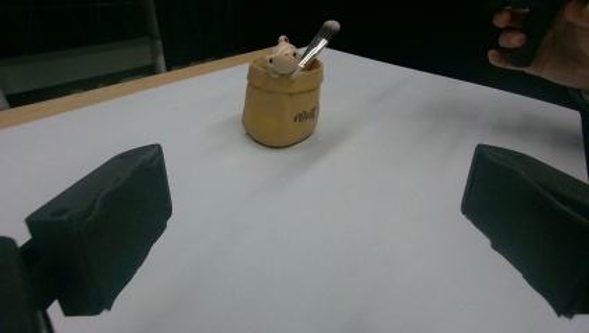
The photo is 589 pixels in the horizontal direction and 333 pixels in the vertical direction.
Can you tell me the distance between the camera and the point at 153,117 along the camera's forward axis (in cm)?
35.8

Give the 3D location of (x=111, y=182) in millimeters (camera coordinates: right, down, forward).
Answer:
(-39, 3, 63)

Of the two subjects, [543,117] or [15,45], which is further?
[15,45]

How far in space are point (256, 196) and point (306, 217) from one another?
0.154 feet

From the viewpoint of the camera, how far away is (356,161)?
0.309 metres

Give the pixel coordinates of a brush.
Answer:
(316, 43)

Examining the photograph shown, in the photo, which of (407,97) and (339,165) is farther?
(407,97)

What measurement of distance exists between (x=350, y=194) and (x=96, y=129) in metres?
0.278

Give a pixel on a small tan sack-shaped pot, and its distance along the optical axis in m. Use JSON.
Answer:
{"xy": [281, 101], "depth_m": 0.289}

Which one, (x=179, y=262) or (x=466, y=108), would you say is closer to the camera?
(x=179, y=262)

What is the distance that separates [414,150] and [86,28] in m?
1.894

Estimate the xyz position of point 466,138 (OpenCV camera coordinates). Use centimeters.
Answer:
(21.3, -3.6, 37.2)

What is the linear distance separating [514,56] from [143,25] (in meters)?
1.946

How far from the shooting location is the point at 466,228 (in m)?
0.240

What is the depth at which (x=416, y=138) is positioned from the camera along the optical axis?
36.2cm

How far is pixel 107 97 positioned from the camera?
0.432 metres

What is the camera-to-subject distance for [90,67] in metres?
1.534

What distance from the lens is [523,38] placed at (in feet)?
1.086

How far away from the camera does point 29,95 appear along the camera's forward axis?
1371mm
